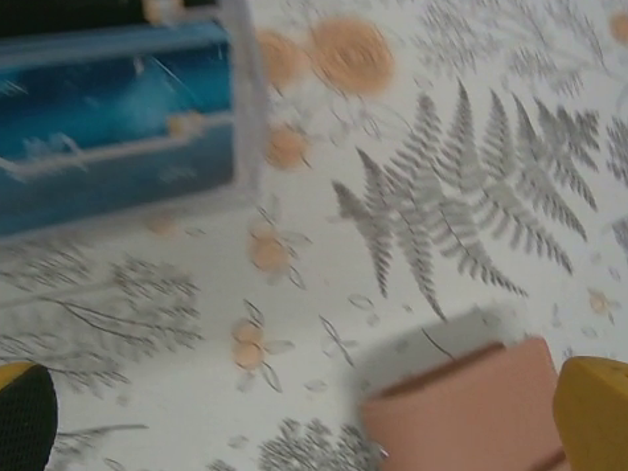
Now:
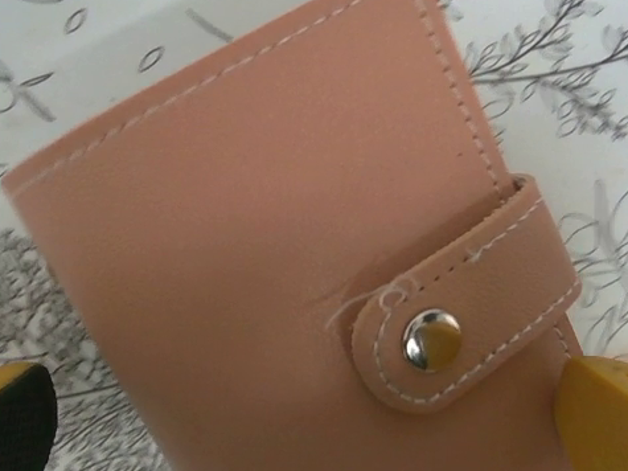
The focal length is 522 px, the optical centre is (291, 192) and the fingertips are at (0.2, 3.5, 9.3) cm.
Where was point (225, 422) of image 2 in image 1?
out of view
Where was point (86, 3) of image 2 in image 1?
[379, 313]
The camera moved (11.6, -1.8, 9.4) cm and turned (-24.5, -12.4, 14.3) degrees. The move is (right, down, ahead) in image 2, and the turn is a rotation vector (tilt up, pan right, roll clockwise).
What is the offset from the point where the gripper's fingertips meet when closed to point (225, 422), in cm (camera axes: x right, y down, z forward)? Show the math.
In image 1: out of view, so can't triangulate
Depth by eye: about 8.4 cm
Right of the camera = (x - centre x) * depth / focal length = (225 - 291) * 8.4 / 522 = -1.1 cm
Down from the camera = (y - centre y) * depth / focal length = (422 - 192) * 8.4 / 522 = 3.7 cm
From the fingertips = (right, down, depth) - fingertips = (-1.1, 3.7, 8.4) - (0.2, 3.5, 9.3) = (-1.3, 0.2, -0.9) cm
Between the fingers? yes
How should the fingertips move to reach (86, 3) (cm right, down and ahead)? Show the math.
In image 1: (379, 313)
Lens distortion: small
With the camera's turn undone = (379, 313) rotated by (24.5, 12.4, -14.3) degrees = (503, 45)
Shift in x = 503 - 86 = 417 px
Pixels from centre = 503 - 291 = 212 px
Depth = (focal length * move right - pixels from centre * move ahead) / shift = (522 * 11.6 - 212 * 9.4) / 417 = (6055.2 - 1992.8) / 417 = 4062.4 / 417 = 9.7 cm
Right of the camera = (x - centre x) * depth / focal length = (86 - 291) * 9.7 / 522 = -3.8 cm
Down from the camera = (y - centre y) * depth / focal length = (3 - 192) * 9.7 / 522 = -3.5 cm
From the fingertips = (right, down, depth) - fingertips = (-3.8, -3.5, 9.7) - (0.2, 3.5, 9.3) = (-4.0, -7.0, 0.4) cm
Between the fingers? no
